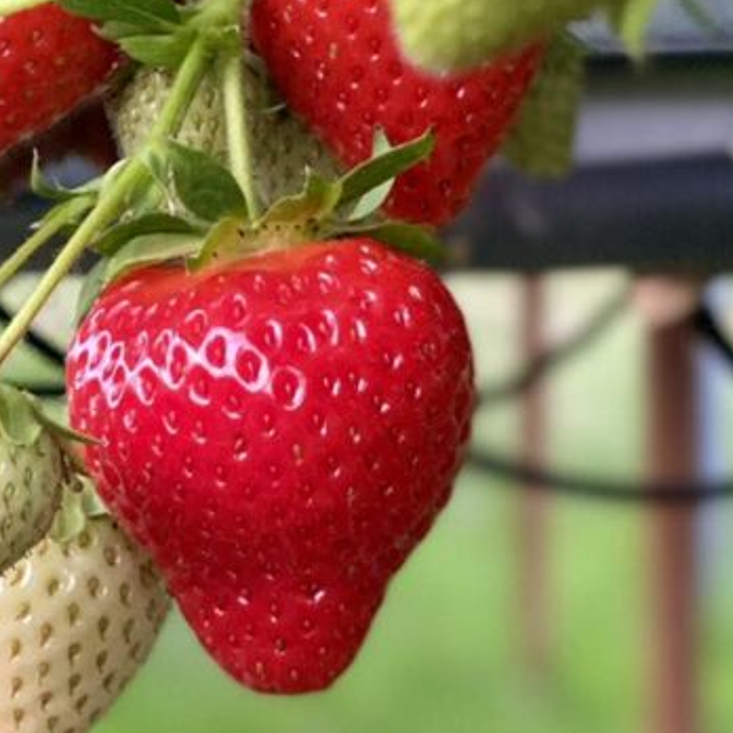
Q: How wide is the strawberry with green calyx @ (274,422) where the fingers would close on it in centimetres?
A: In reality, the strawberry with green calyx @ (274,422) is 4 centimeters wide.
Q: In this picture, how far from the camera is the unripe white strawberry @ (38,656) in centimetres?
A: The unripe white strawberry @ (38,656) sits 38 centimeters from the camera.
